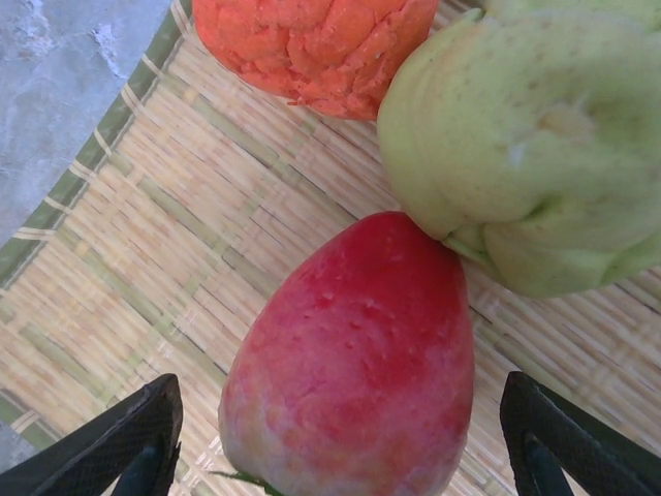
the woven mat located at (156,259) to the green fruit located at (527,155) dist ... 0.123 m
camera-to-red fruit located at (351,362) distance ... 0.079 m
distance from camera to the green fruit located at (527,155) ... 0.063 m
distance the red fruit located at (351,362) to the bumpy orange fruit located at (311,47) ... 0.065 m
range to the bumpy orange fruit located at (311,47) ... 0.084 m
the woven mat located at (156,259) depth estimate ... 0.142 m
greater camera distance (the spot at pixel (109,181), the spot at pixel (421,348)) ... the spot at pixel (109,181)
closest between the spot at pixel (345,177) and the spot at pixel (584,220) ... the spot at pixel (584,220)
